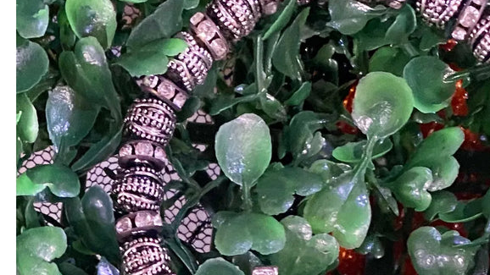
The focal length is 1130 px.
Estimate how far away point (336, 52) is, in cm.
18.4
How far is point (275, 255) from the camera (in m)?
0.173
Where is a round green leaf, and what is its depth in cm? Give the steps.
Location: (243, 149)
Opposite edges: (242, 185), (246, 113)
Apparent size = sqrt((246 - 242)**2 + (185 - 113)**2) = 72 px
Physical size ~ 1.1 cm
Depth = focal length * physical size / apparent size = 1130 * 1.1 / 72 = 17.3 cm
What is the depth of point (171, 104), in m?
0.171
